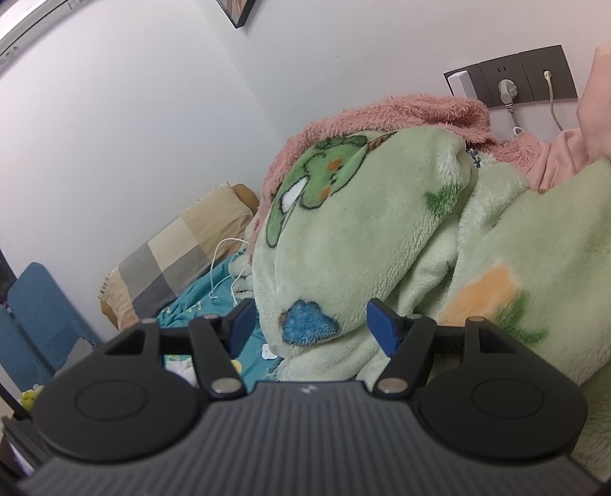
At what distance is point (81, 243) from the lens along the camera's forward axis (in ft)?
3.288

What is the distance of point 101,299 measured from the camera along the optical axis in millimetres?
945

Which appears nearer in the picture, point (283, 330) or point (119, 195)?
point (283, 330)

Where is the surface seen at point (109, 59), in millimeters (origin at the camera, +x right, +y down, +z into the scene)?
(-978, -858, 907)

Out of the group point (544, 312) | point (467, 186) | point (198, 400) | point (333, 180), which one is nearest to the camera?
point (198, 400)

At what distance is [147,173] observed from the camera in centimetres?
110.2

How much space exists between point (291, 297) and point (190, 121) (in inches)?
46.79

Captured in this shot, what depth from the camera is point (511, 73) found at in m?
0.309

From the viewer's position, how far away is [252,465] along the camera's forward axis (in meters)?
0.035

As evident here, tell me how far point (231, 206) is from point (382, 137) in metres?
0.887

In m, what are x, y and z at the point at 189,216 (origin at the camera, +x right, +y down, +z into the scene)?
(-0.469, -0.075, 1.034)

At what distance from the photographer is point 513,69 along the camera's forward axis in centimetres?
30.2

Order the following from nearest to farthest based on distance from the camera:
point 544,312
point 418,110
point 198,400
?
1. point 198,400
2. point 544,312
3. point 418,110

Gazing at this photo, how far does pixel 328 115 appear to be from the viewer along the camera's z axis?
0.875 meters

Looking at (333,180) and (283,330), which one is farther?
(333,180)

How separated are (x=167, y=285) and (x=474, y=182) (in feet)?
3.140

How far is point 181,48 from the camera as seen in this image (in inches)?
41.51

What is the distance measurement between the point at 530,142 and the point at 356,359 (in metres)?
0.339

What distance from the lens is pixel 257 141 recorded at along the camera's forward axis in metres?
1.288

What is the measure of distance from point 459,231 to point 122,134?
1353 mm

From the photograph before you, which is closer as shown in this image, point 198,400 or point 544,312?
point 198,400

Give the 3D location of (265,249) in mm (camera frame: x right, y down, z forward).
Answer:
(-61, 18, 380)

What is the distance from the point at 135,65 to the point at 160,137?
1.374ft
